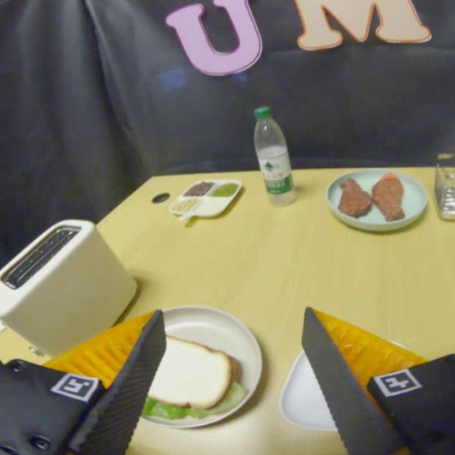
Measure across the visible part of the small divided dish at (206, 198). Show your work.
Real size ≈ 16.3 cm
Opposite edges: (172, 201), (237, 197)
Apparent size = √((237 - 172)² + (201 - 197)²) = 65 px
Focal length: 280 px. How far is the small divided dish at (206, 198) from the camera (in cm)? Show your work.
Depth = focal length × real size / apparent size = 280 × 16.3 / 65 = 70.2 cm
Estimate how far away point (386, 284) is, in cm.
36.0
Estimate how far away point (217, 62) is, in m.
0.68
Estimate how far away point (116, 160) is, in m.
0.90
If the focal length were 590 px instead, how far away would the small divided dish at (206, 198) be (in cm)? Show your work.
Depth = focal length × real size / apparent size = 590 × 16.3 / 65 = 148.0 cm
